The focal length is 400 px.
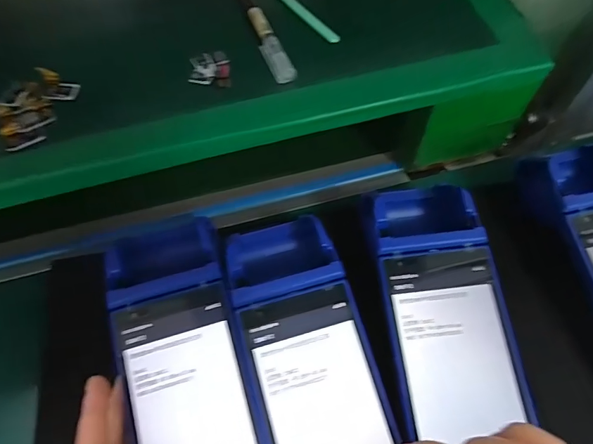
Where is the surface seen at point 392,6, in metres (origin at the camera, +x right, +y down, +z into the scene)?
(0.089, -0.198, 0.382)

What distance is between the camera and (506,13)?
0.322 m

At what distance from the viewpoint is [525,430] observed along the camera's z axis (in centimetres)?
21.4

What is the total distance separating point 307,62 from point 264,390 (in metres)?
0.326

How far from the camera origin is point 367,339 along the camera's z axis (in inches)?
10.43

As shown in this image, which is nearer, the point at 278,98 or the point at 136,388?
the point at 136,388

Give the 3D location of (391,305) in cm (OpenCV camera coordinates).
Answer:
(6.5, 5.8, 27.4)

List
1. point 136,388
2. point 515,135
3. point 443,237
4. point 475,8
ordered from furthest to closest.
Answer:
point 515,135 > point 475,8 > point 443,237 > point 136,388

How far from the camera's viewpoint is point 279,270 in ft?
0.947

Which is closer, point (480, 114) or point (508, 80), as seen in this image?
point (508, 80)

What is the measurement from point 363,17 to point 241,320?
0.310m

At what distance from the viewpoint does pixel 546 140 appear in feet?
1.291

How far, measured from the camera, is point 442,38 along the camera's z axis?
359 millimetres

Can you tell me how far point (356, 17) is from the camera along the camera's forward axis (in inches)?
15.72

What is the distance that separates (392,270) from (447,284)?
3.9 cm

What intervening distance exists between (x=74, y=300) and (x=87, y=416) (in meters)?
0.149

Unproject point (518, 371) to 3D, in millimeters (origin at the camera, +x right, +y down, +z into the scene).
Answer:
(145, 98, 258)

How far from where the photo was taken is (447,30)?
355mm

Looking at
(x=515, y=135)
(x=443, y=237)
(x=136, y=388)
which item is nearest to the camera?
(x=136, y=388)

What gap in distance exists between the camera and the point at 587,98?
1.133ft

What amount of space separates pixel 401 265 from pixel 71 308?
274 mm

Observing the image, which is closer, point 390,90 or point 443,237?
point 443,237

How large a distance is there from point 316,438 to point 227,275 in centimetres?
12.1
